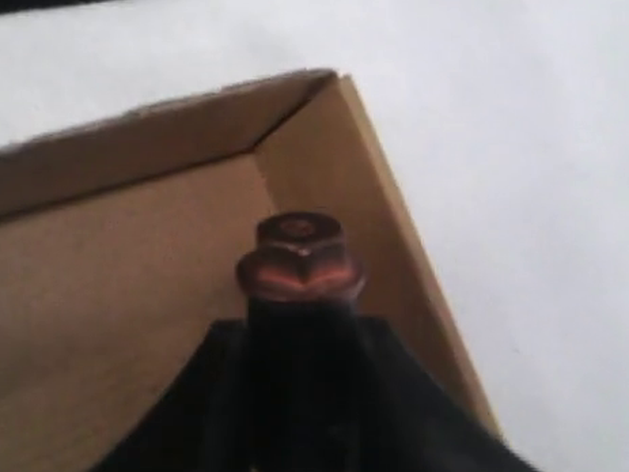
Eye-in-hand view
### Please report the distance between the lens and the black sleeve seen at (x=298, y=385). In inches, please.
The camera is 4.1 in from the black sleeve seen at (x=298, y=385).

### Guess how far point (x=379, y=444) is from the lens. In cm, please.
Approximately 9.0 cm.

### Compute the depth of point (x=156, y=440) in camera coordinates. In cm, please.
Maybe 8.0 cm.

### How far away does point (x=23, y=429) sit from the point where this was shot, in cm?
It's roughly 13.8 cm from the lens.

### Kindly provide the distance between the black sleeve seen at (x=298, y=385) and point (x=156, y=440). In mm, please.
That's roughly 28 mm.

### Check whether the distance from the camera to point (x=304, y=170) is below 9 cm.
No

